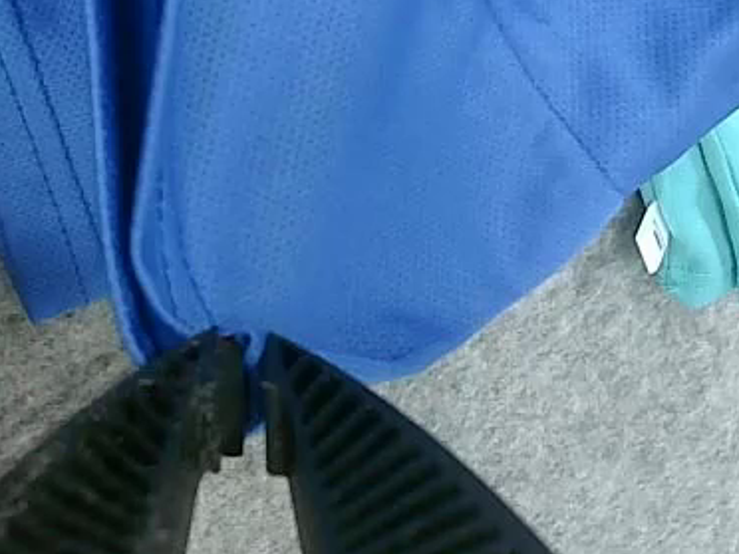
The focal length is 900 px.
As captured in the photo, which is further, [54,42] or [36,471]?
[54,42]

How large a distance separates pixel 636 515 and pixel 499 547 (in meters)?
0.283

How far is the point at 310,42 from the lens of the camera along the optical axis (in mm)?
172

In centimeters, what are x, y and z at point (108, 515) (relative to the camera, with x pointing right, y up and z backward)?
(-2.8, -2.6, -9.6)

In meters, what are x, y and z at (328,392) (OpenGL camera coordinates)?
(-0.006, -0.016, -0.124)

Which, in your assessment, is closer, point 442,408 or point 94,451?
point 94,451

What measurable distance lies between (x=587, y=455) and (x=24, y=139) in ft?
0.737

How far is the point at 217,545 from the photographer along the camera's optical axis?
0.821 feet

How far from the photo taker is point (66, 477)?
0.100 meters

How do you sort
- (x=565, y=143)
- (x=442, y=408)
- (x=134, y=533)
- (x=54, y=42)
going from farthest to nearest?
(x=442, y=408)
(x=565, y=143)
(x=54, y=42)
(x=134, y=533)

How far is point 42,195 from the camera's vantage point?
7.03 inches

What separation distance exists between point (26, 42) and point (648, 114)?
5.39 inches

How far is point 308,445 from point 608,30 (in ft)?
0.438

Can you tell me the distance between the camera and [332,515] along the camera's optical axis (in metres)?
0.100

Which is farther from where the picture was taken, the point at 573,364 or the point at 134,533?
the point at 573,364

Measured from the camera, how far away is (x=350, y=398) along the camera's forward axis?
4.73 inches

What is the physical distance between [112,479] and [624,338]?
23.0cm

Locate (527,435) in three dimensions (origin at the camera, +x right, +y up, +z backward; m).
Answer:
(0.051, -0.051, -0.299)

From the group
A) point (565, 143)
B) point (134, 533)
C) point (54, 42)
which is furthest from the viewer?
point (565, 143)

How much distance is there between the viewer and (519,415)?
0.960ft

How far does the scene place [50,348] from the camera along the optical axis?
7.72 inches

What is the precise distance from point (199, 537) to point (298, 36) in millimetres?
142

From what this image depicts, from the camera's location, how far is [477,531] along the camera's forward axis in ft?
0.320
